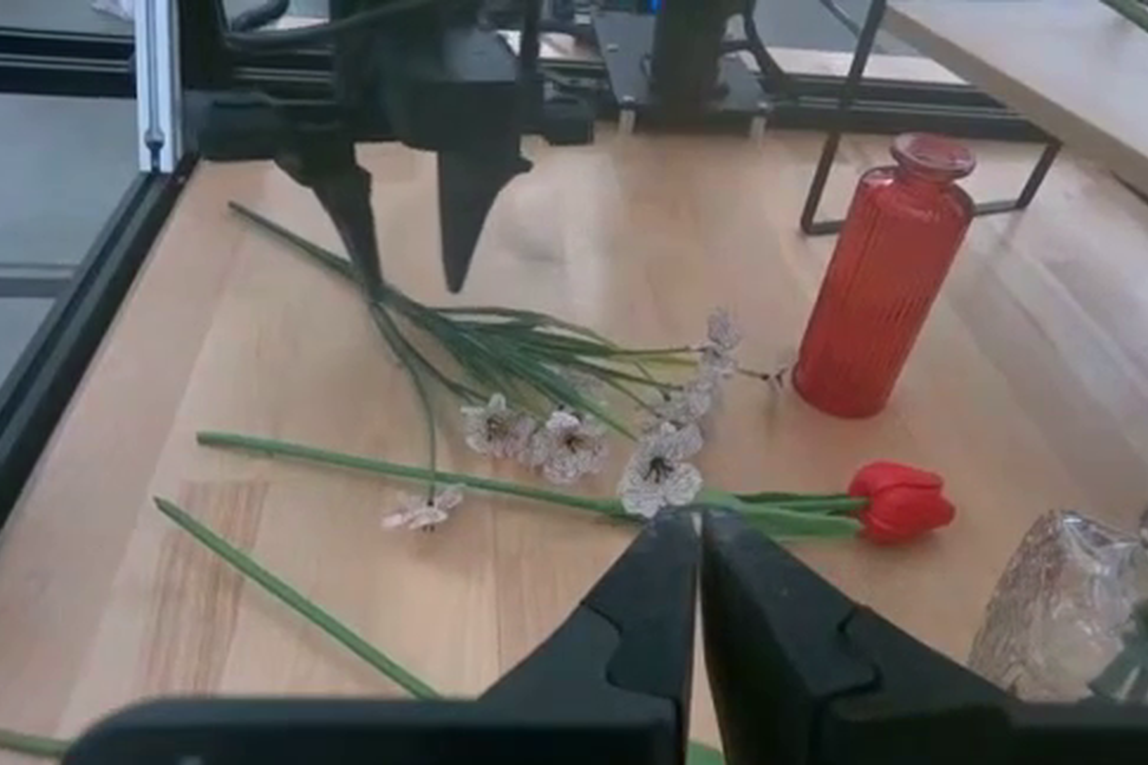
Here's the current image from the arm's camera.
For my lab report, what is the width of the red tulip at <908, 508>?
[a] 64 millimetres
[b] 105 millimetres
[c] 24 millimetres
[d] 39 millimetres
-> d
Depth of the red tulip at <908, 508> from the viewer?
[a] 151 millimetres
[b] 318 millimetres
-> b
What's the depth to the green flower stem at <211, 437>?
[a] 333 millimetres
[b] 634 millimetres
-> a
